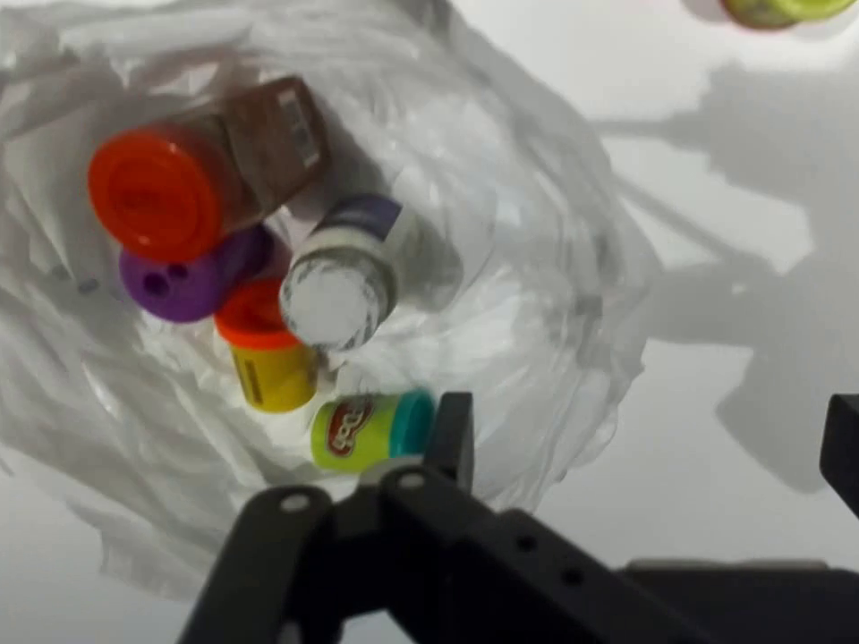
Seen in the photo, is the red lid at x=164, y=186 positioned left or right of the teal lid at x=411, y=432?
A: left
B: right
A
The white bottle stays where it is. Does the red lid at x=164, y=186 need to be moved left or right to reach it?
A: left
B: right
B
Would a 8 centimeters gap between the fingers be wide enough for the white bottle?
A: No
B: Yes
B
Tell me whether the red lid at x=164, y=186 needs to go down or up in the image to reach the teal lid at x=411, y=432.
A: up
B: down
B
